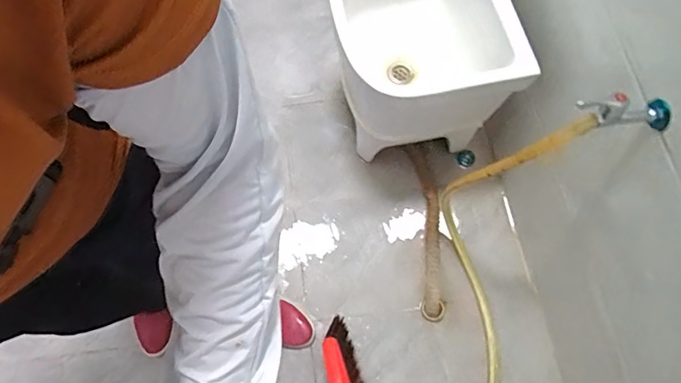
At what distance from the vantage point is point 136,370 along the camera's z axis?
1143mm

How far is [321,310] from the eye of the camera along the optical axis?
121.6cm

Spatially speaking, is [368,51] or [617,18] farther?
[368,51]

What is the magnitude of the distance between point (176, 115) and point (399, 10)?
109.1 centimetres

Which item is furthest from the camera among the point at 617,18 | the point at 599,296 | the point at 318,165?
the point at 318,165

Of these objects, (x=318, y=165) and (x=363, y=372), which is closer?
(x=363, y=372)

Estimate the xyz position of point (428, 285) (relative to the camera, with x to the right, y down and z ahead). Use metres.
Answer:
(0.215, 0.233, 1.236)

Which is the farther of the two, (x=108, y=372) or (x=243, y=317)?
(x=108, y=372)

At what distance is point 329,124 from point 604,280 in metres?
0.768

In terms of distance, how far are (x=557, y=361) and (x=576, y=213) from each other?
1.322 ft

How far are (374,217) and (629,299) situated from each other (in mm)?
593

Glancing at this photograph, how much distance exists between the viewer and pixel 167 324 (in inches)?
45.58

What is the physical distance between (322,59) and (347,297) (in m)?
0.719

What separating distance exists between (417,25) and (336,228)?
0.547 meters

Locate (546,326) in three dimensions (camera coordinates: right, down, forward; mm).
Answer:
(504, 332, 1243)

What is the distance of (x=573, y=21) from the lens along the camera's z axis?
1135 mm

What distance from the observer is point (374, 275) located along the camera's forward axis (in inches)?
49.28

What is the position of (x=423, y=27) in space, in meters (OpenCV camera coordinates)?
(0.198, -0.394, 1.182)

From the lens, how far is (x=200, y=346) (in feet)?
1.097

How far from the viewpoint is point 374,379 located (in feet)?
3.849

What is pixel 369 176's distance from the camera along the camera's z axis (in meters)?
1.319

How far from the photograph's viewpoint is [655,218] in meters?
1.007

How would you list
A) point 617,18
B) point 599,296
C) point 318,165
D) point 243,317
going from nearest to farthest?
point 243,317 → point 617,18 → point 599,296 → point 318,165
